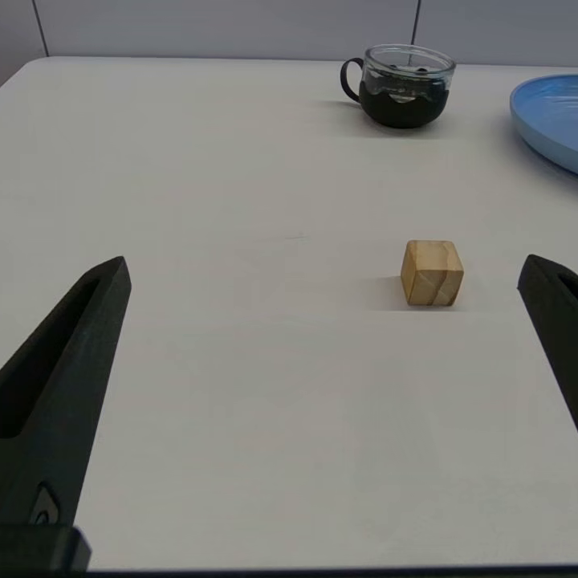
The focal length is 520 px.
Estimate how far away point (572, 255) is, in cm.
31.2
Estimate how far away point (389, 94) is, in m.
0.417
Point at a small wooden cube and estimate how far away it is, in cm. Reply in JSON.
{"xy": [432, 274], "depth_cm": 26.2}
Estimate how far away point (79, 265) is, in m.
0.294
